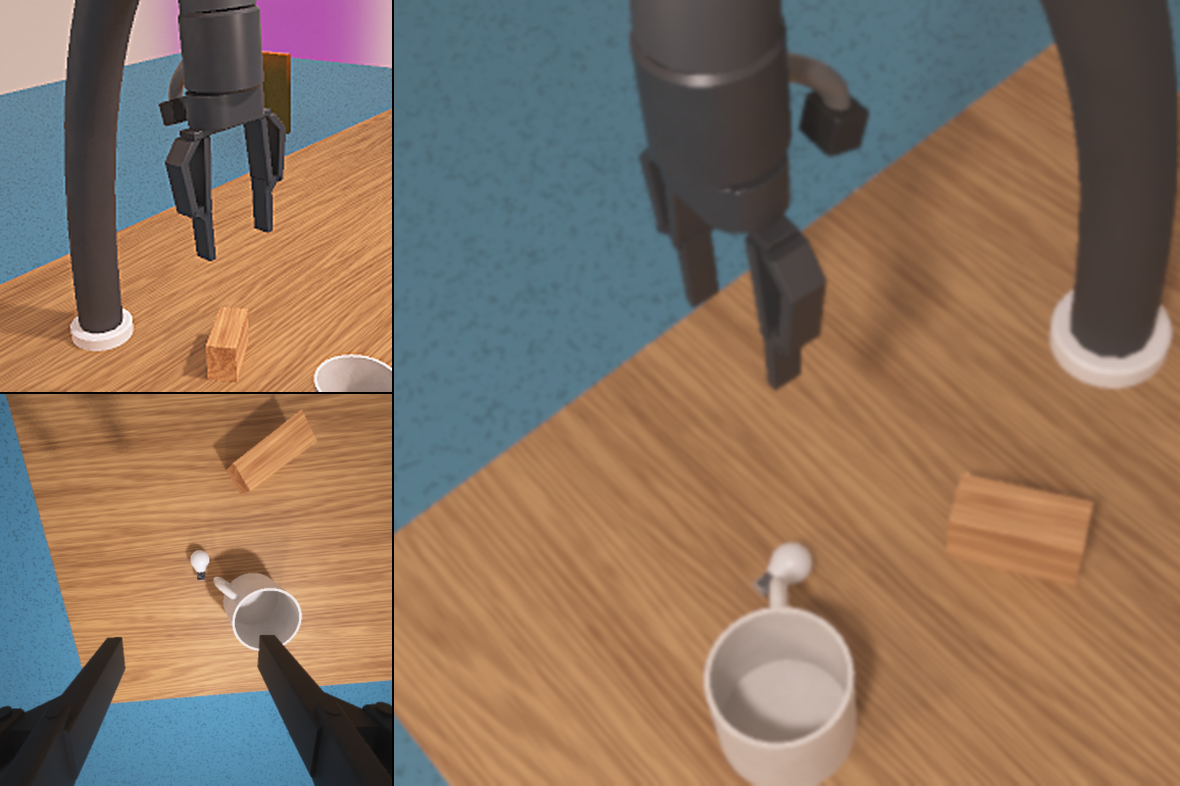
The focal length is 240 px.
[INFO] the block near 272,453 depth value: 28.1 cm
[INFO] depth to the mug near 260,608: 39.6 cm
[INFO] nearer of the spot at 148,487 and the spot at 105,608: The spot at 148,487
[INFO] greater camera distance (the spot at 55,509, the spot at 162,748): The spot at 162,748
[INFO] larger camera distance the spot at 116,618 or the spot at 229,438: The spot at 116,618
